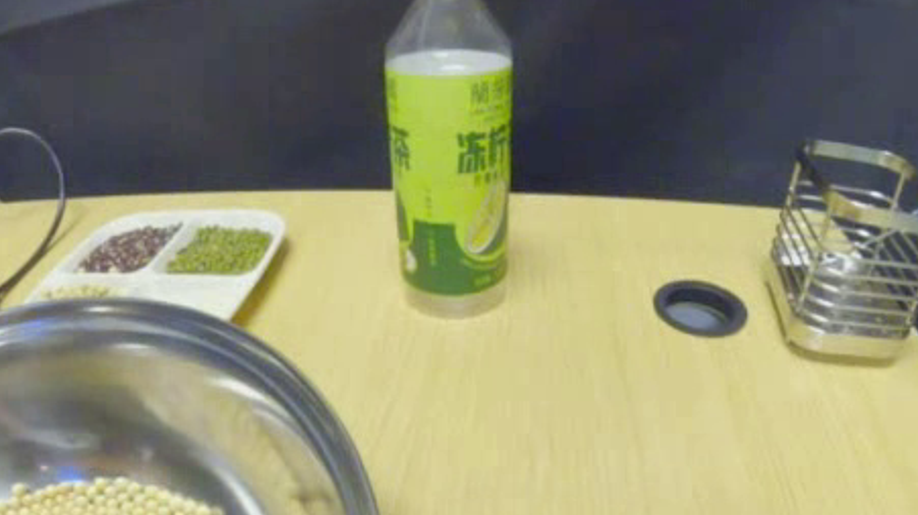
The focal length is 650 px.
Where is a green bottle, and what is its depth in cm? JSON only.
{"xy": [446, 47], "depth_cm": 27.8}
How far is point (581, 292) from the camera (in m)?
0.385
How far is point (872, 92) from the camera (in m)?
0.524
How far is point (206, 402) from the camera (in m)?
0.217
